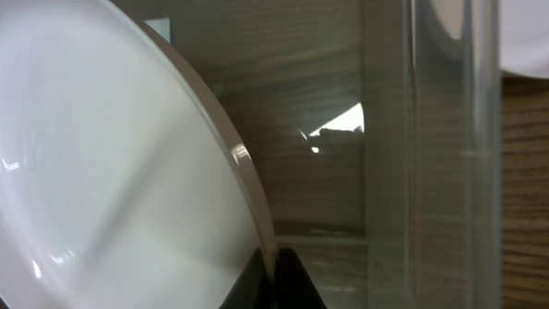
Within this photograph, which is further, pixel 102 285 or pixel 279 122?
pixel 279 122

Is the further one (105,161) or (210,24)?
(210,24)

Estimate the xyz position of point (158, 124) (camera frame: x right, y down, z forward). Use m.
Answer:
(-0.046, -0.012, 0.117)

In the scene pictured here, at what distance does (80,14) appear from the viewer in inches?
4.51

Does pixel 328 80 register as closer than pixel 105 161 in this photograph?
No

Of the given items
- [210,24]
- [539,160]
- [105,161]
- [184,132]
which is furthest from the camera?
[210,24]

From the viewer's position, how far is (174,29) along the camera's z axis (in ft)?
0.77

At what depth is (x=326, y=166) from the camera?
0.21 m

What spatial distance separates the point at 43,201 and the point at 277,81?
0.531 ft

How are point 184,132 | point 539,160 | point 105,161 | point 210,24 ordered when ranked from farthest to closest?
1. point 210,24
2. point 539,160
3. point 105,161
4. point 184,132

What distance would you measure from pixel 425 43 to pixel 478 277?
6.21 inches

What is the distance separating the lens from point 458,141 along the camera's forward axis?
197 mm

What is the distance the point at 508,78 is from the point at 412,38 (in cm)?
6.5

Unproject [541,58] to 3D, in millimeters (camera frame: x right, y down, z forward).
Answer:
(166, -60, 188)

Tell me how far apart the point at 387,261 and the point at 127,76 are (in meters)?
0.19

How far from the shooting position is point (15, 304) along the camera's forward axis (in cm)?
16.2

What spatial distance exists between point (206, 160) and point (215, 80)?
13.5cm

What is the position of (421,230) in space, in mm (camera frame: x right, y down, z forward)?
(99, 51, 202)

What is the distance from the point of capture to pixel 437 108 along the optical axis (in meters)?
0.20

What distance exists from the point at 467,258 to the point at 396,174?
0.07 metres

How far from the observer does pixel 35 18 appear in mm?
119

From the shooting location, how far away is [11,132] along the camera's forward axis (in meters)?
0.15

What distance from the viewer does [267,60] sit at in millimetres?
222
